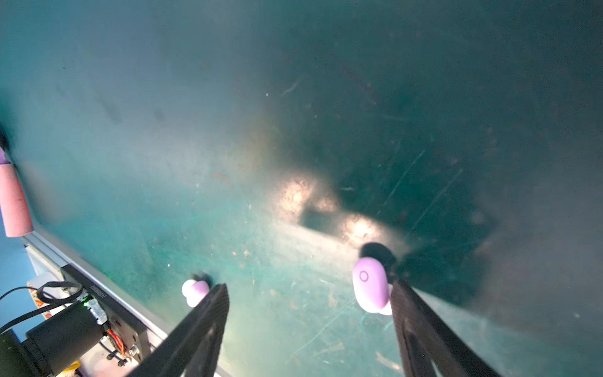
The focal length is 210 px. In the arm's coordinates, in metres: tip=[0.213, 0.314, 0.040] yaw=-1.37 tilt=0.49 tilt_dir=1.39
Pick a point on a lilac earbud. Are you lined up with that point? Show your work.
Lilac earbud: at (370, 283)
Spot straight below the gripper: (323, 253)
Error right in the image: about 0.027 m
Error up in the image: about 0.001 m
Image right, in the arm's axes = (cos(yaw), sin(yaw)) = (cos(-1.37), sin(-1.37)) = (0.199, -0.980)
Image up, in the arm's axes = (-sin(yaw), cos(yaw)) = (0.980, 0.199)
Move = error right * image right + error up * image up = 0.027 * (0.199, -0.980) + 0.001 * (0.980, 0.199) = (0.006, -0.026) m
Goal = tip + move = (0.213, 0.314) + (0.006, -0.026) = (0.219, 0.288) m
Distance to move = sqrt(0.006^2 + (-0.026)^2) = 0.027 m
Lined up (within 0.02 m)? 0.027 >= 0.02, so no
